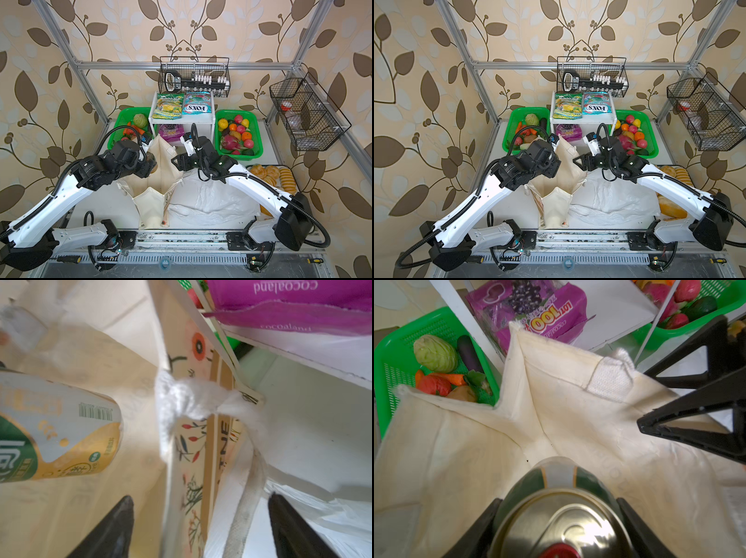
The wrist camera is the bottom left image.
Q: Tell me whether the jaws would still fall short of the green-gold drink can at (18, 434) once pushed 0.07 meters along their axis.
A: no
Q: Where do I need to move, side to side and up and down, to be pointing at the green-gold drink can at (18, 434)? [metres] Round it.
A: 0.10 left and 0.02 up
